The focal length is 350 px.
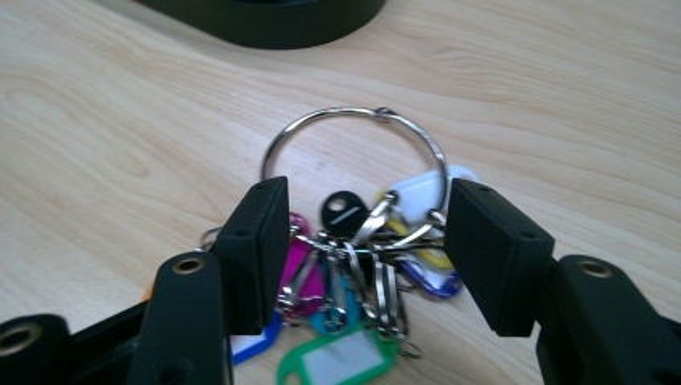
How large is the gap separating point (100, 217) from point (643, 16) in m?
0.347

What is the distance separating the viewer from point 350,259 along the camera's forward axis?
0.462 feet

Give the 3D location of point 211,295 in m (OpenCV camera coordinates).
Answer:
(-0.022, 0.018, 0.061)

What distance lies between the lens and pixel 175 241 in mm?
157

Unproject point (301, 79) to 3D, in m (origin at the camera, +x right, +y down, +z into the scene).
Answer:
(-0.022, -0.065, 0.201)

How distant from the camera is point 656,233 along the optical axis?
163mm

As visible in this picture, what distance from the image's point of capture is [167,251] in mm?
155

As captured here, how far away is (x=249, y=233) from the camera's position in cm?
7.4

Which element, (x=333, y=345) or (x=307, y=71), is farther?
(x=307, y=71)

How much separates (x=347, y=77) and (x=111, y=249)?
0.148m

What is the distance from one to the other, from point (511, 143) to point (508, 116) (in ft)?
0.060

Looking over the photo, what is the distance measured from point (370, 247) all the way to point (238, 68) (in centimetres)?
13.4

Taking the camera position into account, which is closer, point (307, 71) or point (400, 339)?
point (400, 339)

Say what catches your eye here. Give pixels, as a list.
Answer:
- ring (354, 153)

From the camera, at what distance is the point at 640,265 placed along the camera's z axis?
156mm

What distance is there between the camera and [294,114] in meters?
0.190

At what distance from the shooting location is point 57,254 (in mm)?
153

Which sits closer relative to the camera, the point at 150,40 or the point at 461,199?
the point at 461,199
